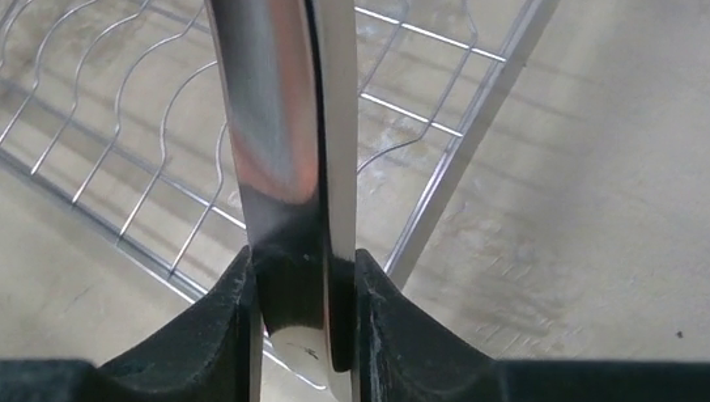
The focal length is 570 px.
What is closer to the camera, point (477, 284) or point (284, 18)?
point (284, 18)

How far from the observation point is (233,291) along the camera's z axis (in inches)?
4.24

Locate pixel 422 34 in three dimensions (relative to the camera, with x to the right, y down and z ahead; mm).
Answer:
(38, -95, 327)

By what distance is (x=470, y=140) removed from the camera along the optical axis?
0.30 m

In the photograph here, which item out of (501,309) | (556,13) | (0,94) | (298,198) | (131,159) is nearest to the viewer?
(298,198)

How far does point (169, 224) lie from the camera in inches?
13.02

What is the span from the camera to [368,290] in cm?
11.1

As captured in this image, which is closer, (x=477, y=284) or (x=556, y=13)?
(x=477, y=284)

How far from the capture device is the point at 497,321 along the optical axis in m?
0.27

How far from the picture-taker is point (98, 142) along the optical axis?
0.36 meters

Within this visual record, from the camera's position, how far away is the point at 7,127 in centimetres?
38.9

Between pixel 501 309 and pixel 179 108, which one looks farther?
pixel 179 108

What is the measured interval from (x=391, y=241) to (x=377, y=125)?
67 mm

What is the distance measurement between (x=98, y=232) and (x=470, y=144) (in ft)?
0.75

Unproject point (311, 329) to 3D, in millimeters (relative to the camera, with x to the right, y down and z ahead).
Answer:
(-9, 26, 116)

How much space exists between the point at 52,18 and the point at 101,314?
0.24m

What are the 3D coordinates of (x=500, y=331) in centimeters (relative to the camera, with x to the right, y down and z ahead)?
(6.7, 6.1, 26.9)

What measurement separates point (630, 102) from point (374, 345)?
24.7 centimetres

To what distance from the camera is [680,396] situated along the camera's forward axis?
0.114 feet

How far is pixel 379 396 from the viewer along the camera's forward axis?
8.1cm

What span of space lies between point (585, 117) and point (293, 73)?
0.819 feet

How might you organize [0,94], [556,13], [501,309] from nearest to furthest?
[501,309] → [556,13] → [0,94]

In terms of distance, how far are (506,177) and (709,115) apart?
0.313 ft
